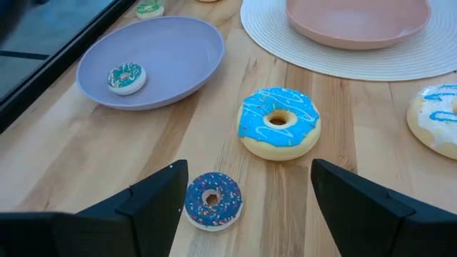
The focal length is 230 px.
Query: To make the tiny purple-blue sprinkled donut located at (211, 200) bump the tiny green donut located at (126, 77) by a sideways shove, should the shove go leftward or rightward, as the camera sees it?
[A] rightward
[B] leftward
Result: B
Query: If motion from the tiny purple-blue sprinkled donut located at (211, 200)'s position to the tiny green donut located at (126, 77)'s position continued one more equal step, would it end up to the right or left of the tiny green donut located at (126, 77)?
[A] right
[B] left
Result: B
